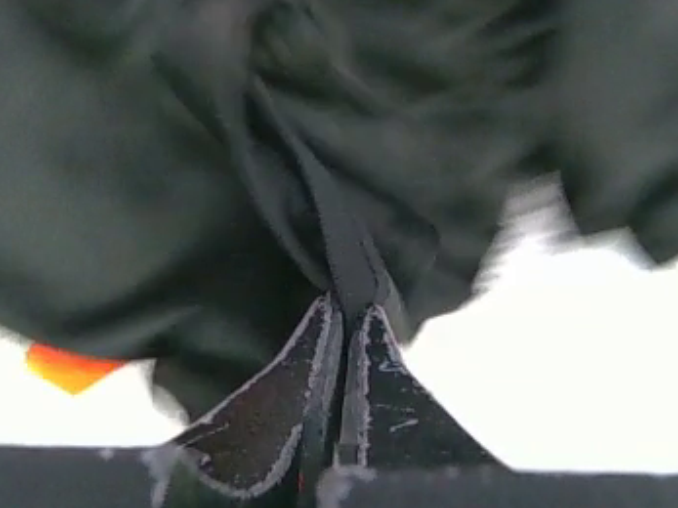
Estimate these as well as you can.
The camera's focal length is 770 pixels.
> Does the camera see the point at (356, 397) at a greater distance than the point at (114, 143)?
no
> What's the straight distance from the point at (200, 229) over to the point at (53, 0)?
approximately 84 millimetres
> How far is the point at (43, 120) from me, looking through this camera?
approximately 229 millimetres
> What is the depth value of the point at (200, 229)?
approximately 231 millimetres
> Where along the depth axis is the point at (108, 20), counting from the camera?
approximately 241 millimetres
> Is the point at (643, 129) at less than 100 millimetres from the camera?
no
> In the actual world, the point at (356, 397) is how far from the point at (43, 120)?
approximately 168 millimetres
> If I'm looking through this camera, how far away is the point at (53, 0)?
approximately 236 millimetres
